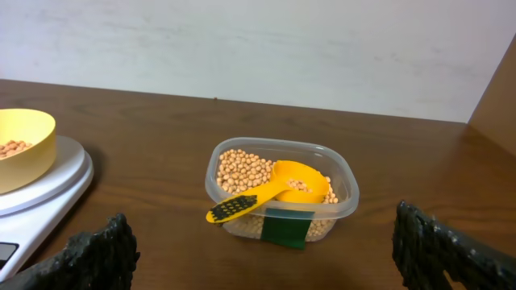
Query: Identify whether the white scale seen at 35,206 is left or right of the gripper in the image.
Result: left
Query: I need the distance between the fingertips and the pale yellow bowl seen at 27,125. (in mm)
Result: 352
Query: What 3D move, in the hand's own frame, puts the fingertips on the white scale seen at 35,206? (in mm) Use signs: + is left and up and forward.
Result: 228, -99, 142
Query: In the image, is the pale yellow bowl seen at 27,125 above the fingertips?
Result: yes
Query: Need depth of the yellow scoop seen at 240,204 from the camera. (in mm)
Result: 224
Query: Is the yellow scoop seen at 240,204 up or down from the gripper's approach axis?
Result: down
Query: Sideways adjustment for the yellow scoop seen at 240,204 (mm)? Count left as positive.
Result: 13
